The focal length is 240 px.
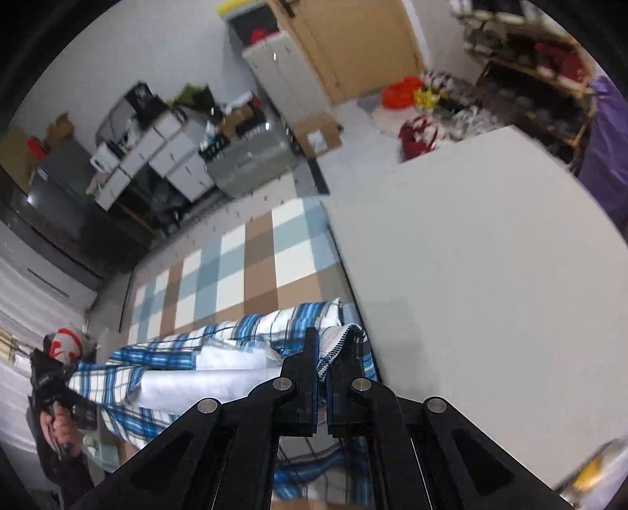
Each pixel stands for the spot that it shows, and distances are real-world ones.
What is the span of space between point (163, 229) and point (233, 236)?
1664 mm

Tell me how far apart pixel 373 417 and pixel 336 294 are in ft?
0.712

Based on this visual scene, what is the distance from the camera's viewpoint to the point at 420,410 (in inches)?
2.62

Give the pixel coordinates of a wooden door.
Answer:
(353, 43)

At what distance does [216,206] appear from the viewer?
1.436m

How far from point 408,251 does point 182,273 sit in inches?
17.19

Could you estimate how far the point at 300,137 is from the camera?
108.3cm

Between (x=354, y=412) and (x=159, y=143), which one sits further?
(x=159, y=143)

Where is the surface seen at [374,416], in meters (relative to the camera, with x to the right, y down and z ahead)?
(0.016, 0.043, 0.062)

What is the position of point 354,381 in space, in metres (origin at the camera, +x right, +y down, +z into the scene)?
(0.011, 0.039, 0.080)

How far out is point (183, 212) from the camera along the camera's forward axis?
1570mm

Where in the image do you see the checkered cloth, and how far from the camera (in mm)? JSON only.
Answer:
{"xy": [243, 267], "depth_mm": 365}

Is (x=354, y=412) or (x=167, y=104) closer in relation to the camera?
(x=354, y=412)

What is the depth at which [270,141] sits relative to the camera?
1.027 meters

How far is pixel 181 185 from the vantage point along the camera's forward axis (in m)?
1.310

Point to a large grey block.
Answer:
[471,275]

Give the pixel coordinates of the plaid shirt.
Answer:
(176,360)

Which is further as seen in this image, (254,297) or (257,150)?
(257,150)

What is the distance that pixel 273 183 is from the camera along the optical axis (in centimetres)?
124.9

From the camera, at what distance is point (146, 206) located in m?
1.437

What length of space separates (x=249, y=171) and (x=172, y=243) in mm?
863
